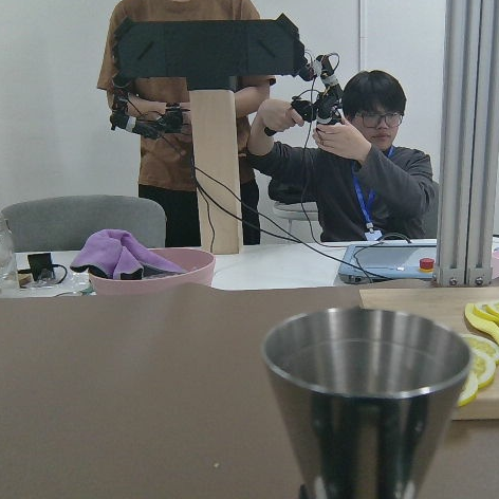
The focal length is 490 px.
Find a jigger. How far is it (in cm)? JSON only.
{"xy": [367, 382], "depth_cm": 16.5}
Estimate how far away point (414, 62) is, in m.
2.375
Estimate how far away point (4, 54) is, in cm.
221.9
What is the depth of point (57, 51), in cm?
223.1
